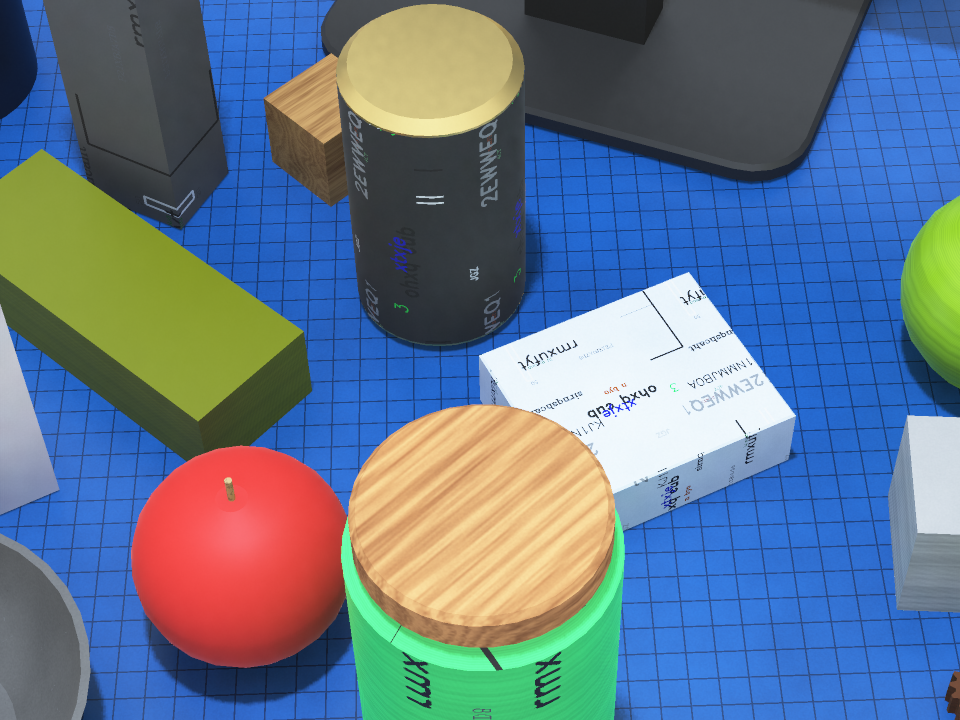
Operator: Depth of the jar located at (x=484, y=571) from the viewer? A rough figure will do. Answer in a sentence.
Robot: Along the camera's viewing axis, the jar located at (x=484, y=571) is 54 cm out.
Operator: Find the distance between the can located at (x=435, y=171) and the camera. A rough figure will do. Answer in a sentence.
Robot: From the lens, the can located at (x=435, y=171) is about 70 cm away.
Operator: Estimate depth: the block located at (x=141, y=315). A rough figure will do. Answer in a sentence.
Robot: Judging by eye, the block located at (x=141, y=315) is 75 cm from the camera.
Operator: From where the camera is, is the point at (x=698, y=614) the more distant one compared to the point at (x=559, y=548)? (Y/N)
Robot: Y.
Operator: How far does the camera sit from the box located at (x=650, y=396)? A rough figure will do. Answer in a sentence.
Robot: Judging by eye, the box located at (x=650, y=396) is 73 cm from the camera.
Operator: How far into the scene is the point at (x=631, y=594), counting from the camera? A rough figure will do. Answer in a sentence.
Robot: Seen from the camera, the point at (x=631, y=594) lies at a depth of 71 cm.
